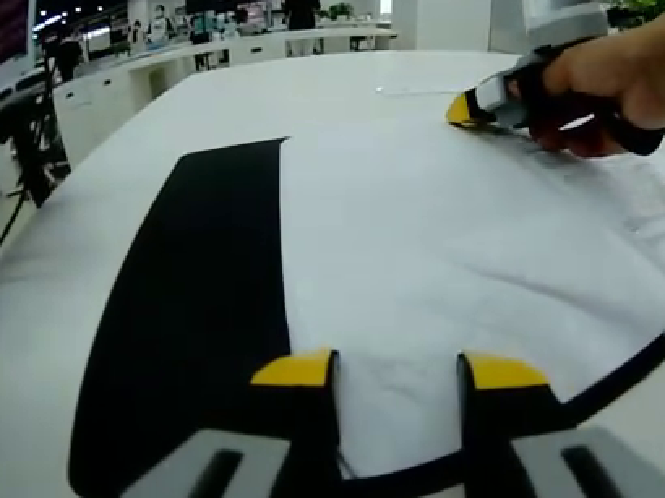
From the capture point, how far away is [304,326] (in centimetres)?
14.5

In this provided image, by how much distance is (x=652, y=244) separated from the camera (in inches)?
5.32

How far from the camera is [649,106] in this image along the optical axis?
0.400 feet

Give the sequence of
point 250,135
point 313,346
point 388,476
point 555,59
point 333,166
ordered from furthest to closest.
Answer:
point 250,135, point 333,166, point 555,59, point 313,346, point 388,476

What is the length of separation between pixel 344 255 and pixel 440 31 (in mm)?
2902

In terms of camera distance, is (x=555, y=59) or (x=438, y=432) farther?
(x=555, y=59)

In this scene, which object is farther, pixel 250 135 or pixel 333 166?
pixel 250 135

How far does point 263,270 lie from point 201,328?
4.7 cm

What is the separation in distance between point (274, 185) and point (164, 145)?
0.213 m

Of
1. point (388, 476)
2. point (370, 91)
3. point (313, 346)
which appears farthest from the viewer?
point (370, 91)

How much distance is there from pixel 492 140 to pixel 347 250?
18.6 centimetres

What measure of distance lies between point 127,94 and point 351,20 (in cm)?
409.1

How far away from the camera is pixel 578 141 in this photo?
0.207 metres

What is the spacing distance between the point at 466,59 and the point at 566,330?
891 mm

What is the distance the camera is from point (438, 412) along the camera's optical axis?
105mm

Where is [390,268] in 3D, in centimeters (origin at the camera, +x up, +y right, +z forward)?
(-1.0, 2.8, 16.5)

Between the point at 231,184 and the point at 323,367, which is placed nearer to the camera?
the point at 323,367

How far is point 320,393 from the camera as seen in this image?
3.42 inches

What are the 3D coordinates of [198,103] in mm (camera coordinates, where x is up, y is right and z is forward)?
(243, -247, 532)

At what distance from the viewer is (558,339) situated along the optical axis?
113 millimetres

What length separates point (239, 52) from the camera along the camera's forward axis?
1956 mm

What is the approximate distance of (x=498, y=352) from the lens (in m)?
0.117

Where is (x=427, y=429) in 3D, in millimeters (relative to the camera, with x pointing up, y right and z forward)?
(-62, 28, 101)
